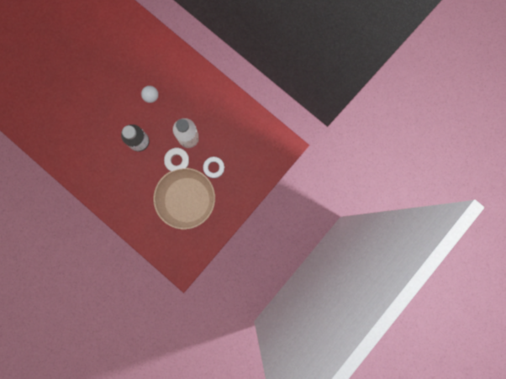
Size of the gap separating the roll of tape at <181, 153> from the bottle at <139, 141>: 0.06 m
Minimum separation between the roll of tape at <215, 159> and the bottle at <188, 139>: 0.05 m
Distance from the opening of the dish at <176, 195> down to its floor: 0.06 m
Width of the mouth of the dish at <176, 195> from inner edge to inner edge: 0.14 m
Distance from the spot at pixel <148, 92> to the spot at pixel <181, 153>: 0.18 m
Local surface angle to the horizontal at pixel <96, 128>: 0 deg
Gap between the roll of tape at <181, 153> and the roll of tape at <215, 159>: 0.04 m
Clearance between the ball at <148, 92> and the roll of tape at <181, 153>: 0.14 m
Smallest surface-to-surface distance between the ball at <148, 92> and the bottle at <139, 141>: 0.08 m
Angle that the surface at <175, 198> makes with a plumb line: 90 deg
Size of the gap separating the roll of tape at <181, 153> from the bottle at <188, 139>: 0.01 m
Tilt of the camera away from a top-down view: 5 deg
